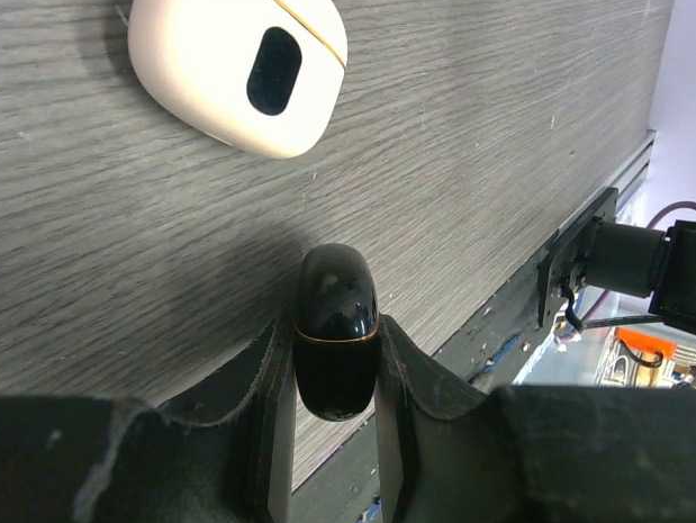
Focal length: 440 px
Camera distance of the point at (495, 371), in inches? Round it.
13 inches

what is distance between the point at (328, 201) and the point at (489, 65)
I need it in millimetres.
125 millimetres

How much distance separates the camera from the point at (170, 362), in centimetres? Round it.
12 centimetres

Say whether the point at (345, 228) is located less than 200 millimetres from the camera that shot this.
Yes

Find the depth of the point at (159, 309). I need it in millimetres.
116 millimetres

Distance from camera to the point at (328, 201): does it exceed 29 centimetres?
No

